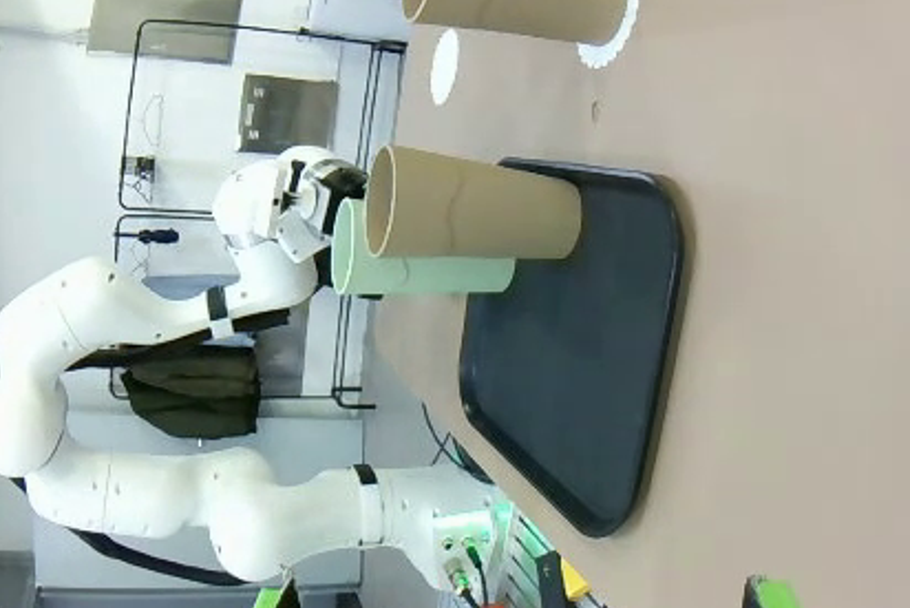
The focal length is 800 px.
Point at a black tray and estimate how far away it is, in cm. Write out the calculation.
Pixel: (564, 352)
Edges: (543, 493), (592, 169)
Span in pixels = √((592 - 543)² + (493 - 169)²) = 328 px
True span ≈ 26.2 cm
Distance = focal length × true span / span in pixels = 800 × 26.2 / 328 = 63.9 cm
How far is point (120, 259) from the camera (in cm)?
389.7
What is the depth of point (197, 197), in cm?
397.4
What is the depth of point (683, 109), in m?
0.502
